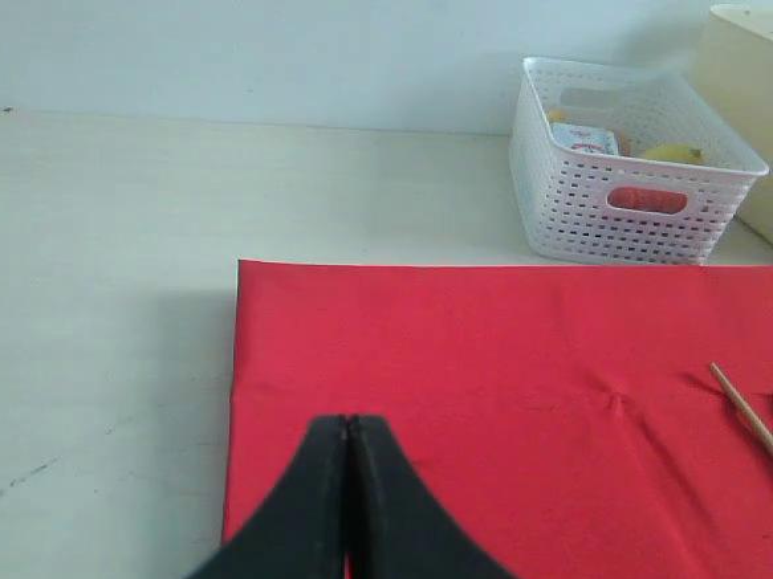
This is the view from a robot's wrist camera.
Query: If the basket at [562, 186] swapped spots with whatever lies at the centre of the frame, would the centre item head left or right?
Result: right
Query: To find the red cloth at [550, 398] in a copy of this photo flipped top-to-bottom, should you look on the left or right?
Result: right
